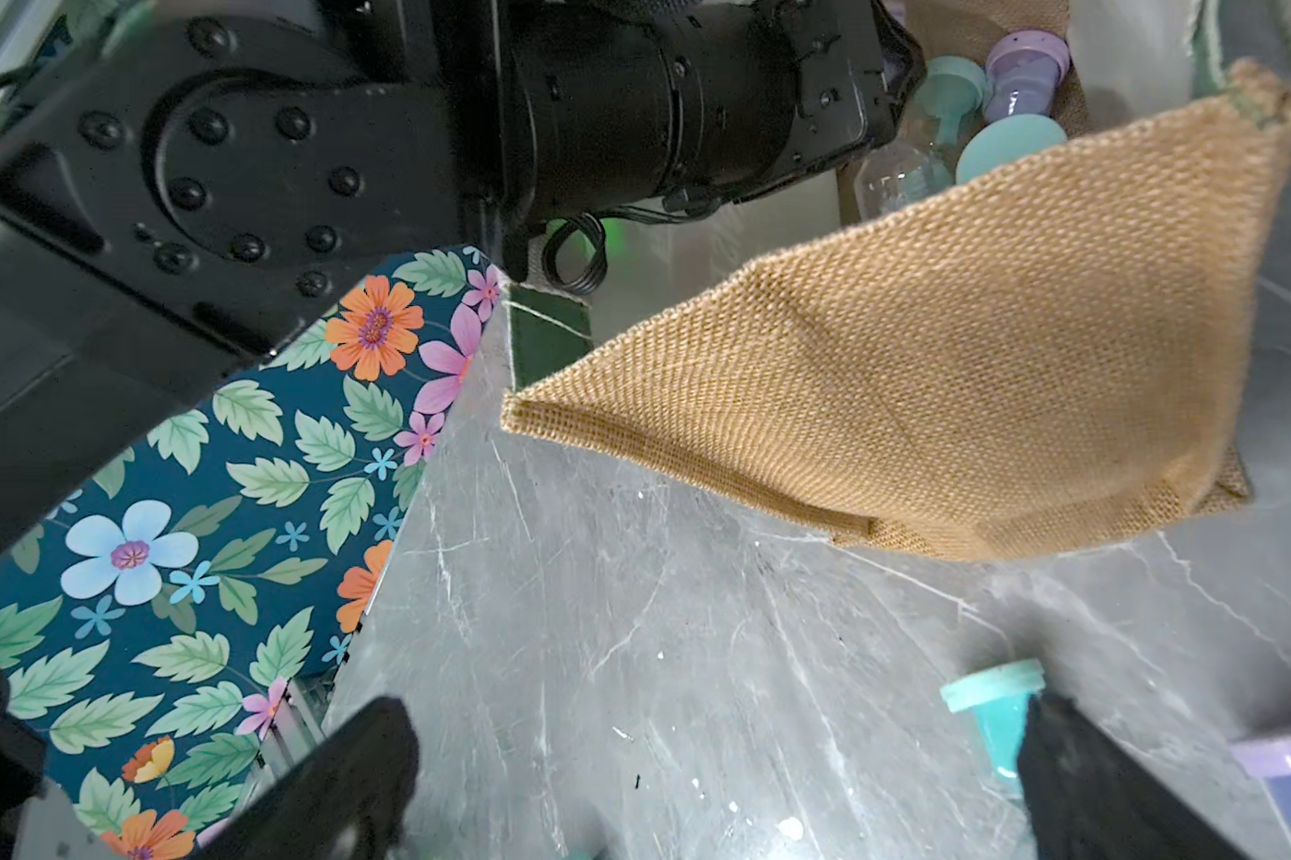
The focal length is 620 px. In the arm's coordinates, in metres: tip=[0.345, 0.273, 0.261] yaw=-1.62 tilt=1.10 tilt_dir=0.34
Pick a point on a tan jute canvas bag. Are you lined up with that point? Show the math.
Tan jute canvas bag: at (956, 382)
Going straight down, the gripper lands at: (1035, 745)
Error right in the image ≈ 0.031 m, ignoring height (the point only appears left of the landing spot because of the viewpoint)
Error up in the image ≈ 0.084 m
Image right, in the arm's axes = (cos(yaw), sin(yaw)) = (cos(-1.62), sin(-1.62)) = (-0.049, -0.999)
Image up, in the arm's axes = (-sin(yaw), cos(yaw)) = (0.999, -0.049)
Move = error right · image right + error up · image up = 0.031 · (-0.049, -0.999) + 0.084 · (0.999, -0.049) = (0.082, -0.035) m
New position = tip + move = (0.345, 0.273) + (0.082, -0.035) = (0.427, 0.238) m
Length of the move = √(0.082² + (-0.035)²) = 0.089 m
Lined up (within 0.02 m)? 0.089 ≥ 0.02, so no
